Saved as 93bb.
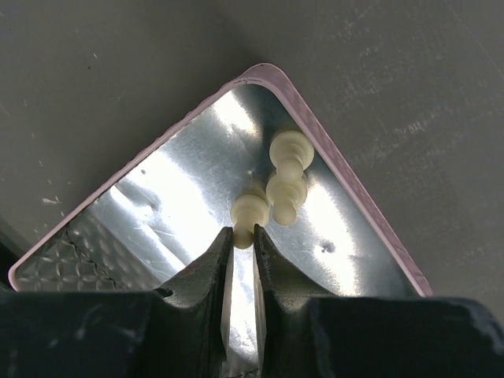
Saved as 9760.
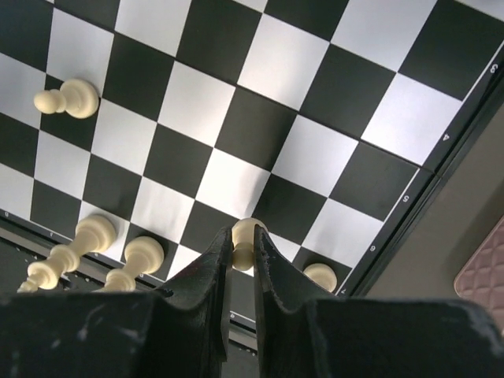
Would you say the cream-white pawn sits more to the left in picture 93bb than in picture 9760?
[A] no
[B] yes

A

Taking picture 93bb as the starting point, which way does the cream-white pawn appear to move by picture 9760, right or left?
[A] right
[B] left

B

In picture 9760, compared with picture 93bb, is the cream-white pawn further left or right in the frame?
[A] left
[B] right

A

